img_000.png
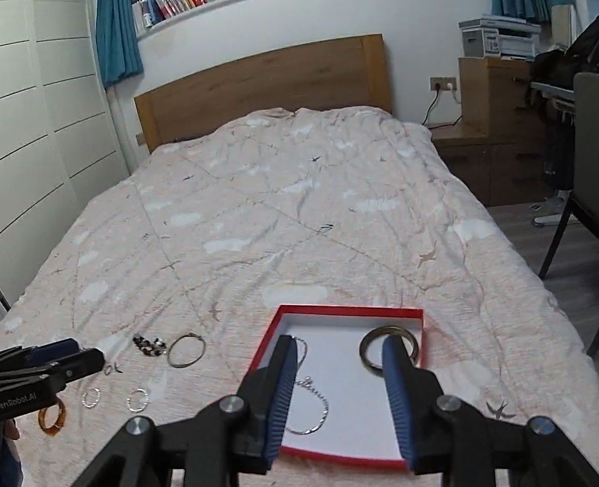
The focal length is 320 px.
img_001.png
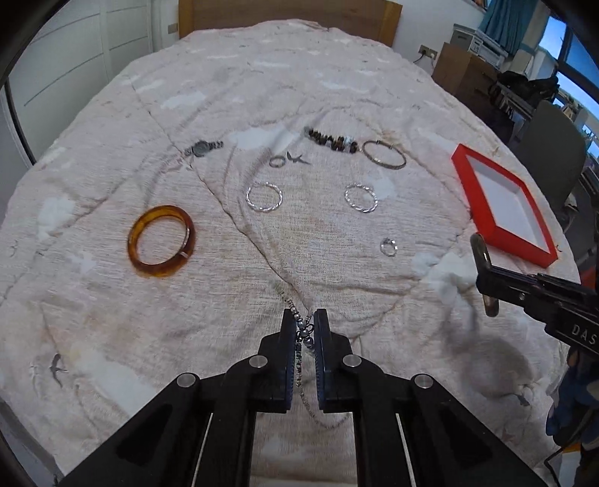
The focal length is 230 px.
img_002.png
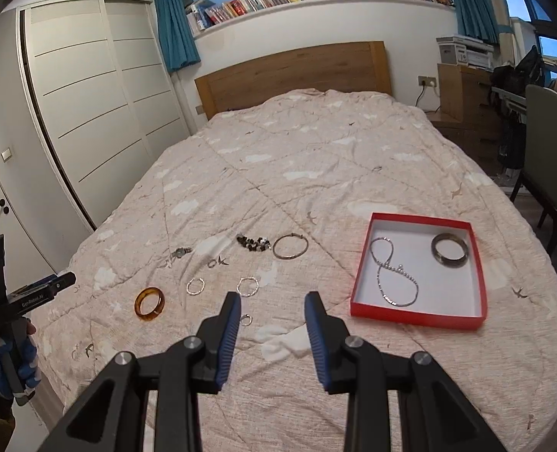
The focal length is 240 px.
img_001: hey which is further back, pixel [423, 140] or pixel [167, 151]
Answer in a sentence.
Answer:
That would be pixel [423, 140].
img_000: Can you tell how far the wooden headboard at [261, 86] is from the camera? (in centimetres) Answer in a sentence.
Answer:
It's about 169.8 cm away.
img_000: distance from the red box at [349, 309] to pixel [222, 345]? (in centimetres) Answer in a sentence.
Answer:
I'd say 20.0 cm.
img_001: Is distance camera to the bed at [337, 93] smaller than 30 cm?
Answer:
no
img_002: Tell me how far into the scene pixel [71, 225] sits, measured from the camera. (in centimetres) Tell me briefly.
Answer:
About 91.5 cm from the camera.
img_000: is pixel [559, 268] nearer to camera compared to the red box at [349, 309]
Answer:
no
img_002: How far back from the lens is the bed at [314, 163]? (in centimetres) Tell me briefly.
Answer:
Roughly 74.1 cm from the viewpoint.
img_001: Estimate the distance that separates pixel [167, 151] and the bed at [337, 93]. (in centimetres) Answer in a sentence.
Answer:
They're about 38.4 cm apart.
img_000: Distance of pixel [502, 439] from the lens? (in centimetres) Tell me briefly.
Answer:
5.4 cm or so.
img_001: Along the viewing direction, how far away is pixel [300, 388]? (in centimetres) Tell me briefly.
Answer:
Maybe 15.1 cm.
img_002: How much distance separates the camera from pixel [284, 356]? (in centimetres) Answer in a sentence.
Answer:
The depth is 28.2 cm.
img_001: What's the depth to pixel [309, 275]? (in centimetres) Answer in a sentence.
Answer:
It's about 20.0 cm away.
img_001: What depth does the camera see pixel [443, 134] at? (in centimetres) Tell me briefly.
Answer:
Maybe 41.0 cm.
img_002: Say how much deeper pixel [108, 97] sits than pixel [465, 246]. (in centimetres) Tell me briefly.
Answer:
Looks like 76.0 cm.
